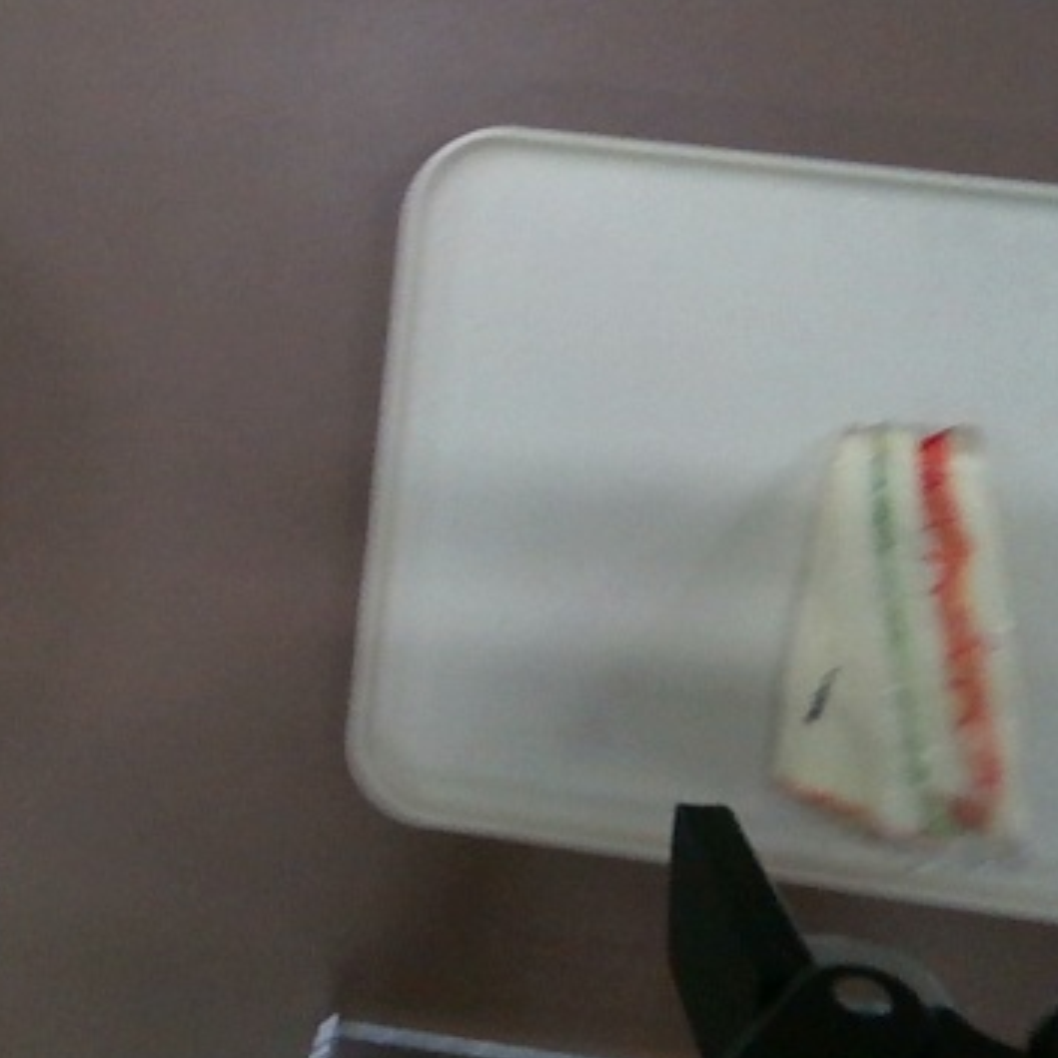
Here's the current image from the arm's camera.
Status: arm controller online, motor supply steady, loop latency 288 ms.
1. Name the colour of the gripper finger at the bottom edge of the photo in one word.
Black
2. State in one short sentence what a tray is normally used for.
A tray is normally used for holding or carrying things such as food.
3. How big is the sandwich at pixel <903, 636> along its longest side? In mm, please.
150 mm
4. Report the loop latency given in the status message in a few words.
288 ms
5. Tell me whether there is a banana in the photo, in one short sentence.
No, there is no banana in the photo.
